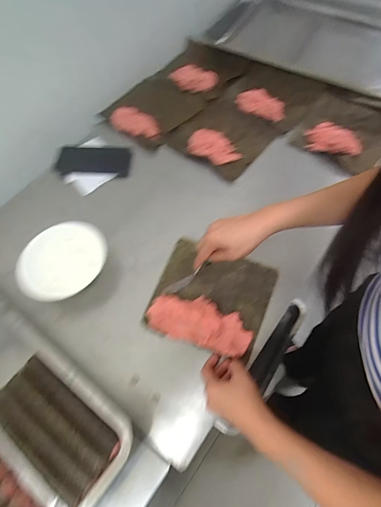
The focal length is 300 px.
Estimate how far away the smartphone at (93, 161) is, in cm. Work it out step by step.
Edge pixels: (56, 160), (131, 162)
Physical span across the view ≈ 17.2 cm
Span in pixels = √((131 - 56)² + (162 - 160)²) = 75 px
Depth = focal length · physical span / span in pixels = 300 · 17.2 / 75 = 68.8 cm
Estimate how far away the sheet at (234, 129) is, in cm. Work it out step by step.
Edge pixels: (165, 141), (277, 132)
Physical span across the view ≈ 26.2 cm
Span in pixels = √((277 - 165)² + (141 - 132)²) = 112 px
Depth = focal length · physical span / span in pixels = 300 · 26.2 / 112 = 70.2 cm
